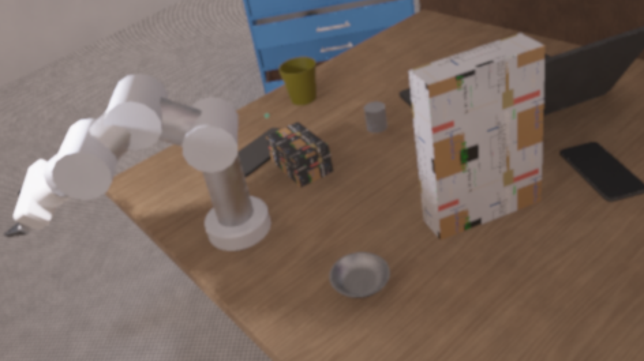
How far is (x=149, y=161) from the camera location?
130.5 cm

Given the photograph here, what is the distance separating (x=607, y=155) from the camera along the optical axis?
1.074 m

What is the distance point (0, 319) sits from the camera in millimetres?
2069

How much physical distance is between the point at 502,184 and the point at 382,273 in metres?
0.230

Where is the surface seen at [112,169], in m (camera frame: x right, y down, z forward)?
(-0.300, -0.015, 0.878)

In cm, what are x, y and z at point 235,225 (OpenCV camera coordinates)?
(-14.5, 7.3, 103.5)

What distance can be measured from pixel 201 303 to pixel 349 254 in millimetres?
1141

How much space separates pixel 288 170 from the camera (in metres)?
1.168

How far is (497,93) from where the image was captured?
2.864 ft

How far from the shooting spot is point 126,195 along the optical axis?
1.218 m

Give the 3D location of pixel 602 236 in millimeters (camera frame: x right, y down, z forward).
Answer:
(408, 80, 945)

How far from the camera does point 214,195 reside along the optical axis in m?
1.001

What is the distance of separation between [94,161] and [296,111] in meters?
0.597

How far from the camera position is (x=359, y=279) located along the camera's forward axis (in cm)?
94.3

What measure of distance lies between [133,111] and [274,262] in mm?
328

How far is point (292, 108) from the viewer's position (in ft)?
4.552

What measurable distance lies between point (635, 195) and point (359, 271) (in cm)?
44.5
